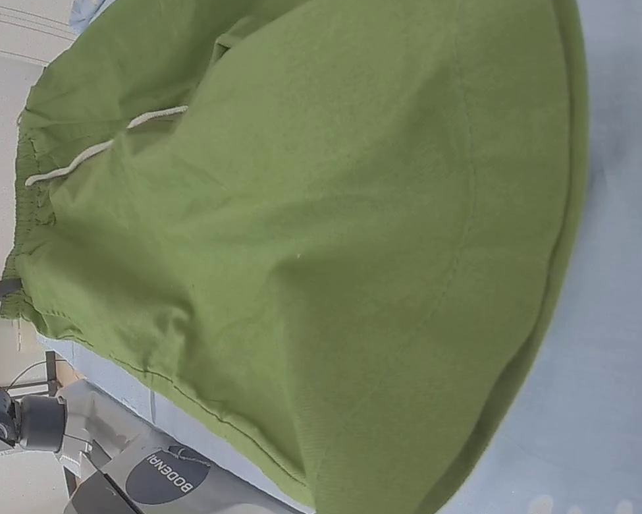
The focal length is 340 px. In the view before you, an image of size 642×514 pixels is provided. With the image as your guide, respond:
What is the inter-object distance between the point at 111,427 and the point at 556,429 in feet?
1.529

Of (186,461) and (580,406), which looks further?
(186,461)

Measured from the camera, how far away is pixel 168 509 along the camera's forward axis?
7.64 inches

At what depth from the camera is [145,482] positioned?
8.88 inches

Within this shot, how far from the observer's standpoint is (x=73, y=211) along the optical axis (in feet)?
0.906

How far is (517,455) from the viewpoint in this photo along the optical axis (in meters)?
0.107

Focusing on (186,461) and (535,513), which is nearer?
(535,513)

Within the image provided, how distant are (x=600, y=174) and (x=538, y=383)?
0.275ft

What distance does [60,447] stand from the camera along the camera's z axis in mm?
382

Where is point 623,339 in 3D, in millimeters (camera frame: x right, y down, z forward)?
(109, 23, 94)

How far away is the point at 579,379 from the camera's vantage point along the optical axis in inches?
3.95

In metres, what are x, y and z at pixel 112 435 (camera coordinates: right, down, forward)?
(-0.265, 0.208, 0.347)

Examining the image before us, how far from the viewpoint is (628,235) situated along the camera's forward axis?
3.90 inches

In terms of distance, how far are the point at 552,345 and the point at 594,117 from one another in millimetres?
93

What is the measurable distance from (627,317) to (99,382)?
538mm

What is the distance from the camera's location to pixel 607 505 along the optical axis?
0.080 metres

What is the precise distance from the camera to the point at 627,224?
10.0 cm

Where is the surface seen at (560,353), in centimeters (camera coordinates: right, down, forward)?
(9.0, 3.2, 10.7)

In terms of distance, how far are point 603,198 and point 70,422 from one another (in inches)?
23.80

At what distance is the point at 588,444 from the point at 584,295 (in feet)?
0.185
